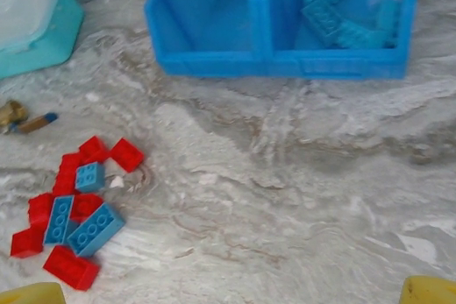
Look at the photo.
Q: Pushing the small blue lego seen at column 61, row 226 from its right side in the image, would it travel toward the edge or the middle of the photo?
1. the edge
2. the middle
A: 1. the edge
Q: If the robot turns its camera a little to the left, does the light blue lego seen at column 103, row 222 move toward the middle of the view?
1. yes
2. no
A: 1. yes
